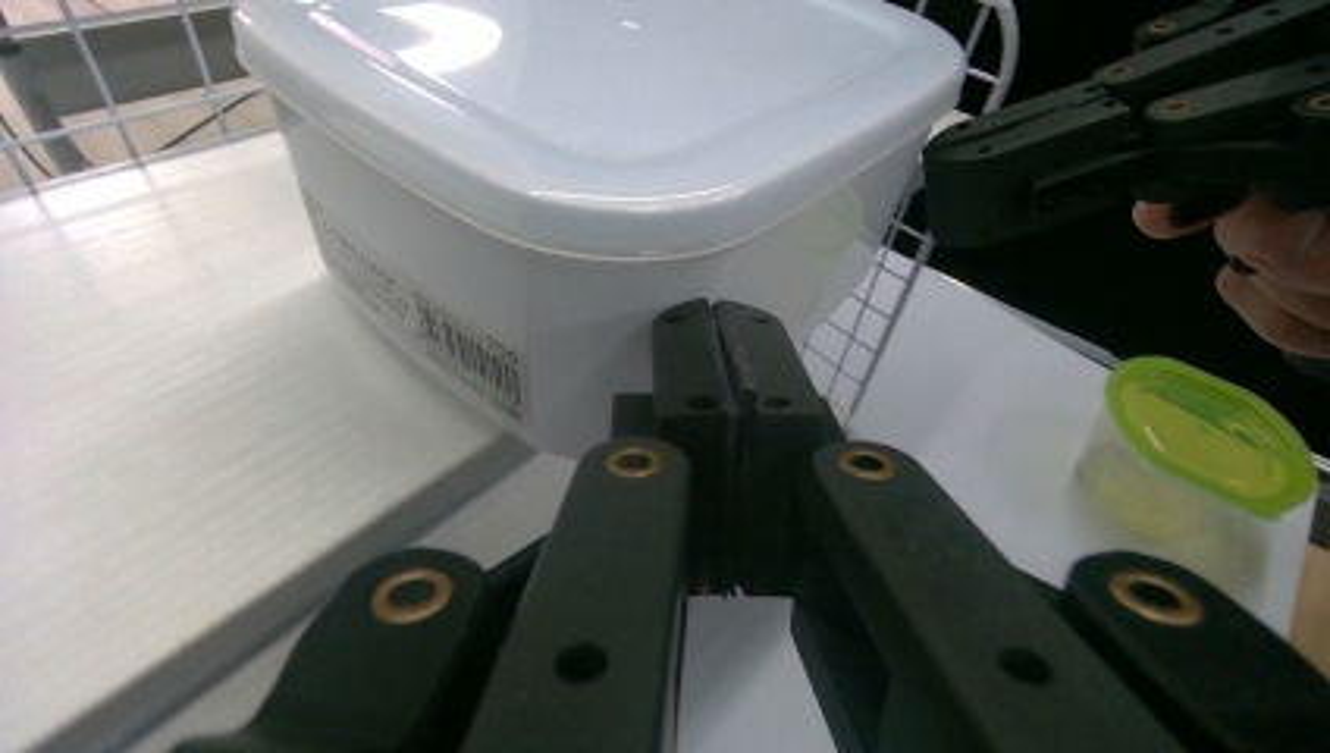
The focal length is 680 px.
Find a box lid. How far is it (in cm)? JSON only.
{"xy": [701, 142], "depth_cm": 12.7}
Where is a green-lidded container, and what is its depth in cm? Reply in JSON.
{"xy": [1193, 462], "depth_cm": 35.4}
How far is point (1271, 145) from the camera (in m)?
0.14
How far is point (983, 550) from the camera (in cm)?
6.2
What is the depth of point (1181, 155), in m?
0.14
